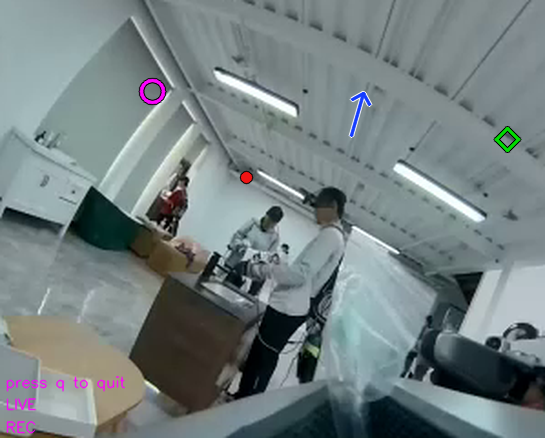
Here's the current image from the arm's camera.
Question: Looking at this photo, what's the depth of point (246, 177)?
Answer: The camera is 572 centimeters from point (246, 177).

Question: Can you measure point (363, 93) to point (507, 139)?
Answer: I get 147 centimeters.

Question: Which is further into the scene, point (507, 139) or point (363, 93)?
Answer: The farther one is point (363, 93).

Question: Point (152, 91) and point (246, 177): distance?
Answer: It's about 235 centimeters.

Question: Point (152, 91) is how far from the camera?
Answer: I'd estimate 414 centimeters.

